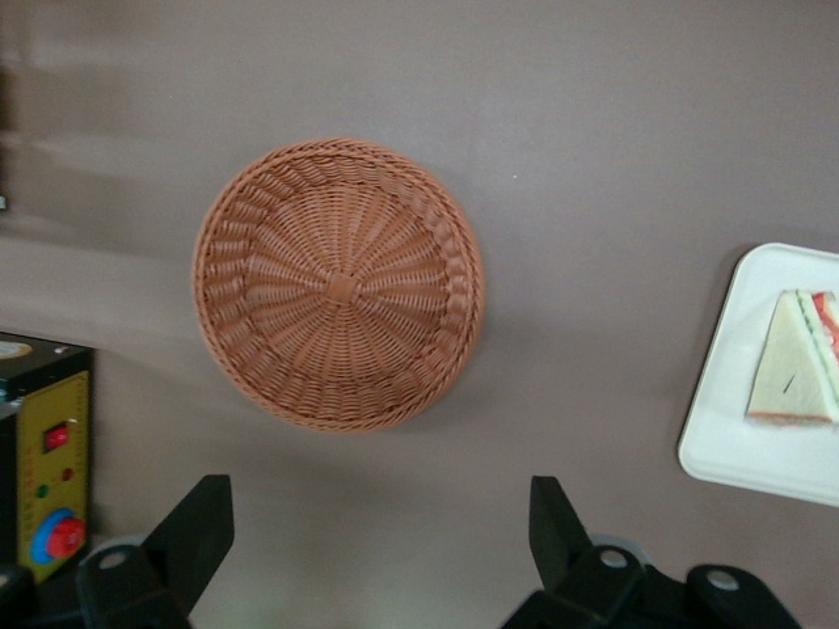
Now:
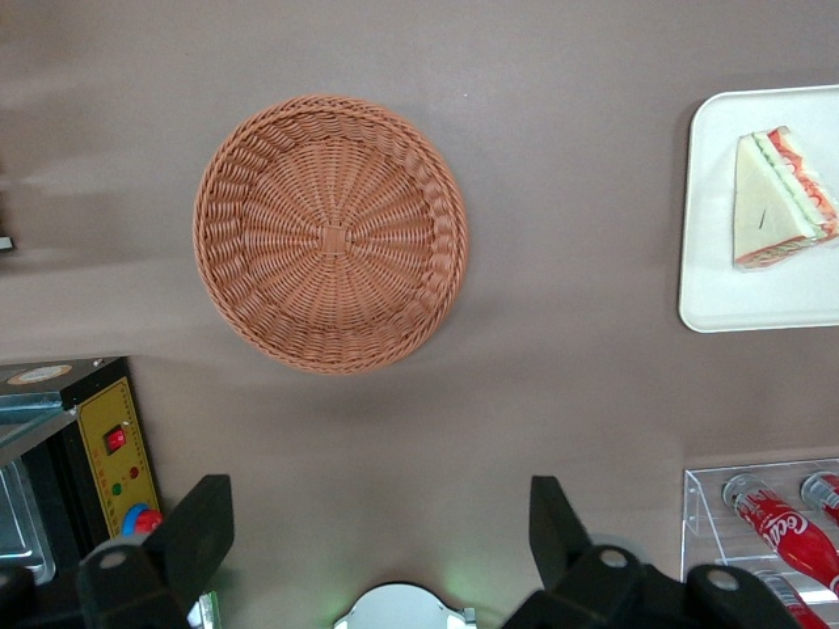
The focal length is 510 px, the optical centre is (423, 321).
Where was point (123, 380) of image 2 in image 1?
[84, 374]
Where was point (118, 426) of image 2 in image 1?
[63, 423]
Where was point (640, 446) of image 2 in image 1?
hidden
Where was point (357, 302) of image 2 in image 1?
[348, 357]
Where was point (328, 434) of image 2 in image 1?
[283, 481]
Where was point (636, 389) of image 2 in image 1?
[614, 517]
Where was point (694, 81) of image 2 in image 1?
[750, 223]
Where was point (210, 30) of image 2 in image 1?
[270, 45]
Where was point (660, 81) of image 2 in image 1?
[715, 214]
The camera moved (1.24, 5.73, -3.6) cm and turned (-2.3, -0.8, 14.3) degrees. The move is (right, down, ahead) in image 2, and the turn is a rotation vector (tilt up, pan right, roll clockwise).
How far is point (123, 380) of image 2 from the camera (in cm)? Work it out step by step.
In image 1: (84, 374)
Lens distortion: small
With the camera's turn undone = (84, 374) rotated by (2.3, 0.8, -14.3) degrees = (117, 433)
Parallax in y = 433 - 380 = 53 px
Pixels from centre = 433 - 321 = 112 px
Depth = (focal length * move down - pixels from centre * move ahead) / parallax = (510 * 5.73 - 112 * (-3.6)) / 53 = (2922.3 - (-403.2)) / 53 = 3325.5 / 53 = 62.7 cm
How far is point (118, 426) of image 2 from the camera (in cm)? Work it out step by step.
In image 1: (63, 423)
Lens distortion: small
With the camera's turn undone = (63, 423) rotated by (2.3, 0.8, -14.3) degrees = (110, 484)
Parallax in y = 484 - 426 = 58 px
Pixels from centre = 484 - 321 = 163 px
Depth = (focal length * move down - pixels from centre * move ahead) / parallax = (510 * 5.73 - 163 * (-3.6)) / 58 = (2922.3 - (-586.8)) / 58 = 3509.1 / 58 = 60.5 cm
